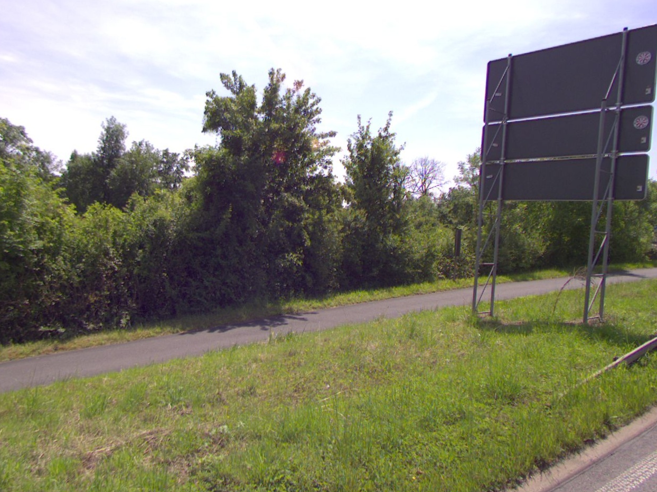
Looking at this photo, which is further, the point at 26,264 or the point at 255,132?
the point at 255,132

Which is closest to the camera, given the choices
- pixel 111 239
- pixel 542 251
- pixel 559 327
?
pixel 559 327

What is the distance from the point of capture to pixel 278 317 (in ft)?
41.7

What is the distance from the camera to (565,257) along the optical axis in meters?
28.5

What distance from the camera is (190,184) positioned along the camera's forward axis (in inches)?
570

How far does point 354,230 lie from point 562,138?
7885mm

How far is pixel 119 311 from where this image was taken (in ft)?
37.9

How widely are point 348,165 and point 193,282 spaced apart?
9214 millimetres

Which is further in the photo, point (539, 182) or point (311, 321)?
point (311, 321)

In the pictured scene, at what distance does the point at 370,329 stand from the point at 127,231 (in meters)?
6.78

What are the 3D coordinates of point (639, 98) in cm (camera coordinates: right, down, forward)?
(525, -242, 976)

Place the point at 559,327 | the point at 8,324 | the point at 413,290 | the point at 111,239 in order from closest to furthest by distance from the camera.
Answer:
the point at 559,327 < the point at 8,324 < the point at 111,239 < the point at 413,290

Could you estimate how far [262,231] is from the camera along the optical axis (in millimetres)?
15034

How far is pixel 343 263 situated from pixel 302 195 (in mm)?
3060

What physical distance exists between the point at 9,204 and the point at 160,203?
11.7 feet

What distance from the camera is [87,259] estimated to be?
11555mm

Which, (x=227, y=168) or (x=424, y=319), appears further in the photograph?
(x=227, y=168)

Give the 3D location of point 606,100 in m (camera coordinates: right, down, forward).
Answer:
(4.89, -2.49, 10.11)

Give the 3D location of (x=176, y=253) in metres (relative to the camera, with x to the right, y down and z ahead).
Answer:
(-3.85, 0.18, 12.91)

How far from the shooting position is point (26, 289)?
10.6 metres

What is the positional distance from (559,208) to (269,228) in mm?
16114

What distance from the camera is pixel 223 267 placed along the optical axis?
13383 mm

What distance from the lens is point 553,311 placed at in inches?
432
